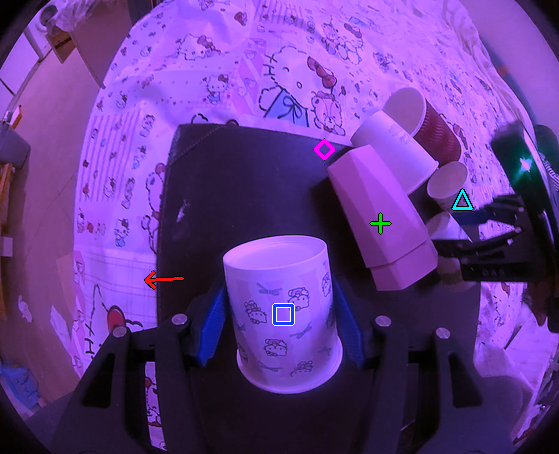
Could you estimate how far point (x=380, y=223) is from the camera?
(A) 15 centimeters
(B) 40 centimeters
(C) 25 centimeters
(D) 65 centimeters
(A)
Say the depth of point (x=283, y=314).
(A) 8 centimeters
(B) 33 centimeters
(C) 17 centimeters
(A)
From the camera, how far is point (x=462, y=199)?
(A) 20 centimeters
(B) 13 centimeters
(A)
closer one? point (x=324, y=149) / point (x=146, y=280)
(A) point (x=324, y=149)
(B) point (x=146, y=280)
(B)
